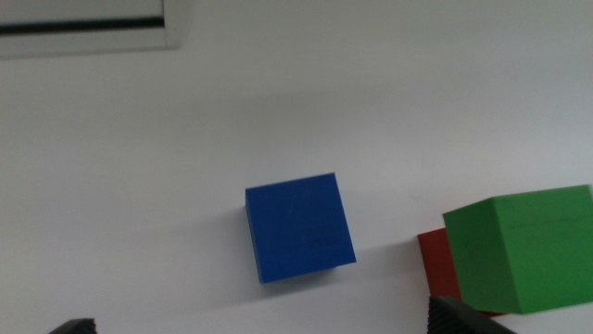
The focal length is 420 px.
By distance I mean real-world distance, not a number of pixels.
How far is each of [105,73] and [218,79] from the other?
0.246 feet

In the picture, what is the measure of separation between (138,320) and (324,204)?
0.139m

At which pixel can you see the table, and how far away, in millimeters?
(139, 167), 272 millimeters

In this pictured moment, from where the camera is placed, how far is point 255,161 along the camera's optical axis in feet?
0.905

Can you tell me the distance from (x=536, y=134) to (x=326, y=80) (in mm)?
143

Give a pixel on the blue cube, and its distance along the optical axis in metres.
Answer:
(298,230), 0.216 metres

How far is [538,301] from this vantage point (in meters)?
0.171

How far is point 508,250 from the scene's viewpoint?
17.4cm

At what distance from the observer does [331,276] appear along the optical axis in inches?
10.30

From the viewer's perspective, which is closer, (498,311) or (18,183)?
(498,311)

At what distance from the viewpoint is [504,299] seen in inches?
7.03

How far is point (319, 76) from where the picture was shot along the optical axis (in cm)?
28.8

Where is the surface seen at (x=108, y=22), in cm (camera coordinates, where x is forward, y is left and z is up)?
(28.5, 13.0, 9.9)

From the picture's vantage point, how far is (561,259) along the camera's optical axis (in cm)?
17.4

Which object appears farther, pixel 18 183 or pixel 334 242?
pixel 18 183

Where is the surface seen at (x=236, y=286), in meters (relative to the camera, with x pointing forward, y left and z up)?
(0.260, 0.040, -0.073)

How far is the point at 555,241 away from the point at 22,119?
310mm

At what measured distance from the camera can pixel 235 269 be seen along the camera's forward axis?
0.857ft

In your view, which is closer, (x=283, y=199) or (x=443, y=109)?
(x=283, y=199)
